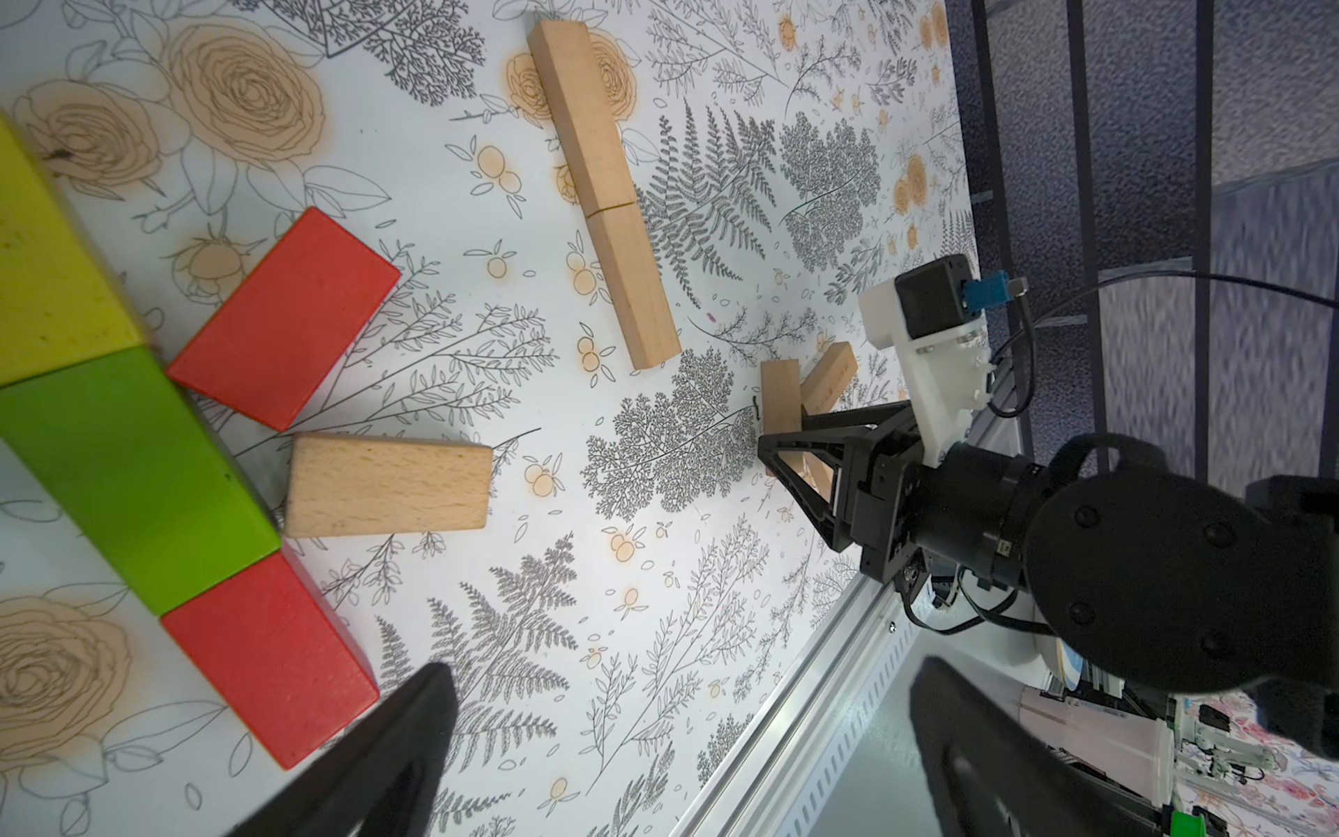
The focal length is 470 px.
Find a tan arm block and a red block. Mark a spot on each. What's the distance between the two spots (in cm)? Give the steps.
Tan arm block: pixel (365, 486), depth ≈ 15.2 cm
Red block: pixel (267, 347), depth ≈ 13.5 cm
Offset in the image plane ≈ 4.4 cm
Depth offset = 15.2 − 13.5 = 1.7 cm
Straight-line distance = √(offset in the image plane² + depth offset²) = √(4.4² + 1.7²) = 4.7 cm
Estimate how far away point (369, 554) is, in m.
0.177
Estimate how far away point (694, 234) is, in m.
0.279
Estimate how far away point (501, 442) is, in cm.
20.8
